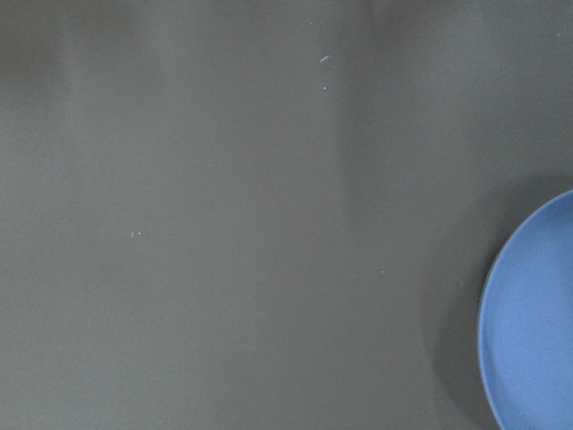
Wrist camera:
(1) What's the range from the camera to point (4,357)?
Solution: 10.8 in
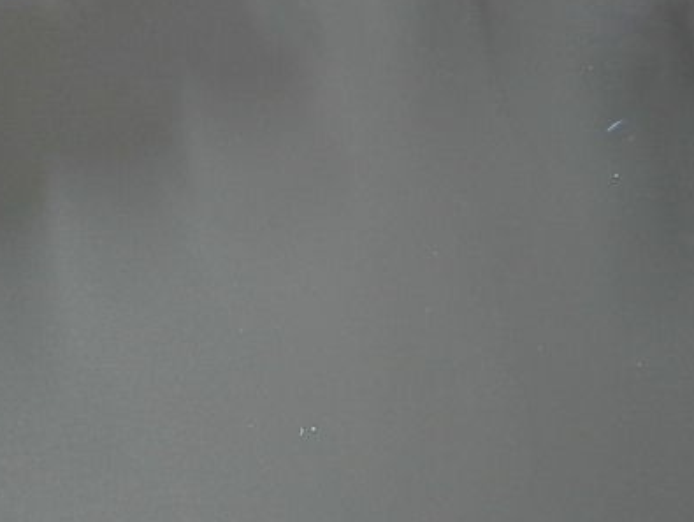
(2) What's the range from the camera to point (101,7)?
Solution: 15.5 in
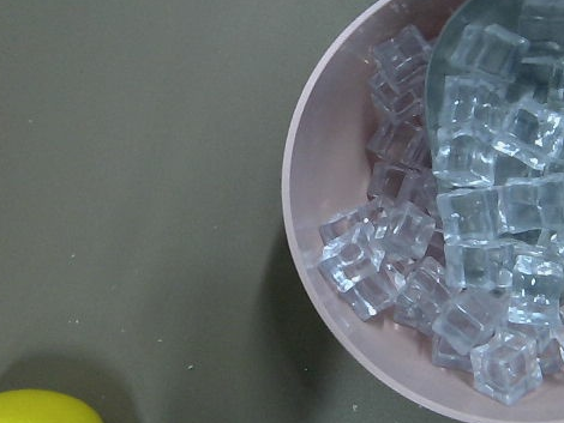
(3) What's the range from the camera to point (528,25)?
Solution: 9.3 in
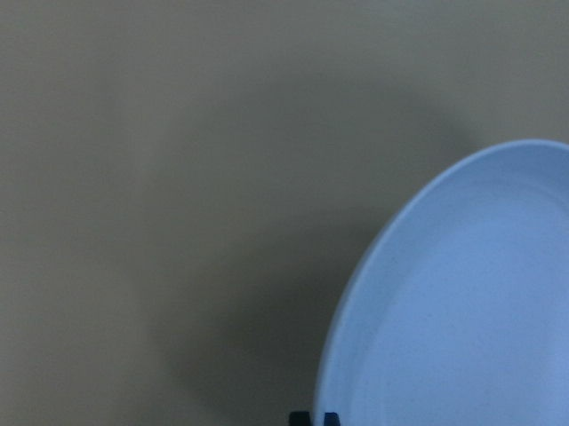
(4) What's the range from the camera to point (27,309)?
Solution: 7.8 in
